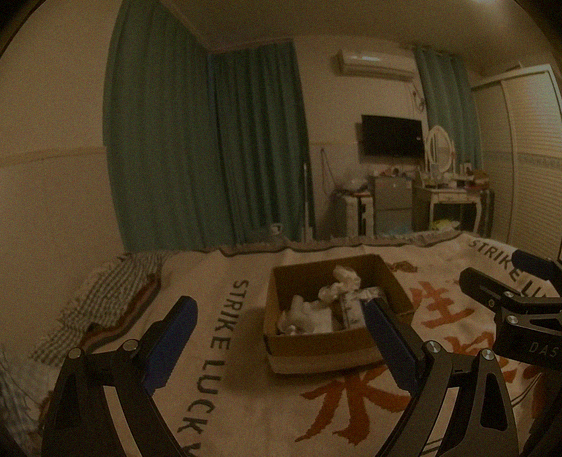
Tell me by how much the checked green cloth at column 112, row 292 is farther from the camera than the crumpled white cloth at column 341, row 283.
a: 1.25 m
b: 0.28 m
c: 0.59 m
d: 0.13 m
d: 0.13 m
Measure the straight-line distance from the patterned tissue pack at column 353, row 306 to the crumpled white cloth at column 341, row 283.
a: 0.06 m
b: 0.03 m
a: 0.06 m
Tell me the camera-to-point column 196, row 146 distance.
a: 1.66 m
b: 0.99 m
a: 1.66 m
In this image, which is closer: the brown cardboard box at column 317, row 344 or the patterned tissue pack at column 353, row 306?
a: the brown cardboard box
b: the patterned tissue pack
a: the brown cardboard box
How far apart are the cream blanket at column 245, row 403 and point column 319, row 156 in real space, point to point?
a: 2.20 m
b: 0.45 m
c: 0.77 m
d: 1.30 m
a: 2.20 m
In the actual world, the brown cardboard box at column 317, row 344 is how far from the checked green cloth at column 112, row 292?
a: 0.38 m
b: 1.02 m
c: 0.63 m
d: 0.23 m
c: 0.63 m
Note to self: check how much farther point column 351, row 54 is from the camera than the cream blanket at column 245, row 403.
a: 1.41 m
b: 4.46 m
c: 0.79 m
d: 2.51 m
a: 1.41 m
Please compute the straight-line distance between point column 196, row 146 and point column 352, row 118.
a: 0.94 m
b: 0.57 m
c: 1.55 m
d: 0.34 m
c: 1.55 m
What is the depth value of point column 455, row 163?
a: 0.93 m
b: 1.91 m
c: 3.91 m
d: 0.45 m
b: 1.91 m
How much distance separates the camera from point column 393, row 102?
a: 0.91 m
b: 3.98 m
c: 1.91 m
c: 1.91 m
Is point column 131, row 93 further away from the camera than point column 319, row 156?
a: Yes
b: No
b: No
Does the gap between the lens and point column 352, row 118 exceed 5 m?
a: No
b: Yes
a: No
